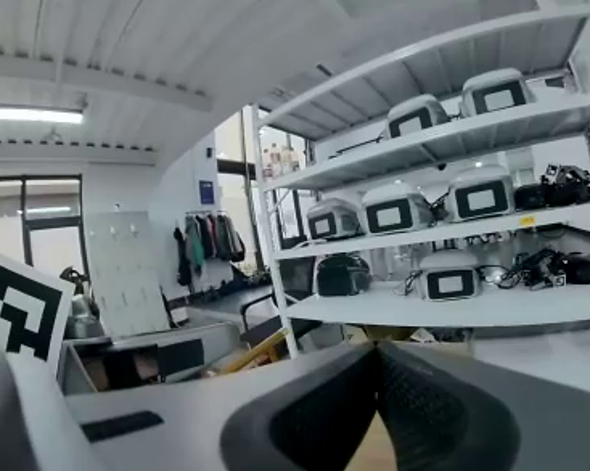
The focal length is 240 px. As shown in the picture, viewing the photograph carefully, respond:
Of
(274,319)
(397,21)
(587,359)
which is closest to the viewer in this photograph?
(587,359)

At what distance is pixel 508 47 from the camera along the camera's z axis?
26.35 inches

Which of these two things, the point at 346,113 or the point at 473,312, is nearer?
the point at 473,312

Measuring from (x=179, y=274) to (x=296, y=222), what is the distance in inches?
142.79

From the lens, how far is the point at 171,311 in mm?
3991

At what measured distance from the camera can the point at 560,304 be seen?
1.912 feet

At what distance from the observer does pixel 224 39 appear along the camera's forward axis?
186.2 cm

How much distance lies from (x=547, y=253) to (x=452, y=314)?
0.613 metres

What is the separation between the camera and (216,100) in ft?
9.000

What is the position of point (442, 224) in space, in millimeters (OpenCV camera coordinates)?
(742, -54, 1079)

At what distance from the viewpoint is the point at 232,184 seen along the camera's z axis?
559.8 cm

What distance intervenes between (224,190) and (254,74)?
10.900 ft

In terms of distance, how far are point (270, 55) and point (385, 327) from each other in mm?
2511

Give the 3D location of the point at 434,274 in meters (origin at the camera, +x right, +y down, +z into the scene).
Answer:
(0.668, 0.200, 1.045)

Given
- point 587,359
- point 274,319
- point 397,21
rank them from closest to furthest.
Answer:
point 587,359 → point 397,21 → point 274,319

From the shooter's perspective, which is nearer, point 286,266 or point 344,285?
point 344,285

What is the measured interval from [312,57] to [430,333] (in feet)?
7.732

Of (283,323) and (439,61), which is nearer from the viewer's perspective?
(439,61)

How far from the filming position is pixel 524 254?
0.955m

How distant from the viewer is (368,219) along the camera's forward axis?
46.43 inches

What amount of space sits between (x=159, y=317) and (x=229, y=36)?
3614mm

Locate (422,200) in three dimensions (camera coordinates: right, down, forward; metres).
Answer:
(0.602, -0.172, 1.053)

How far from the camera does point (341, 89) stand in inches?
47.78
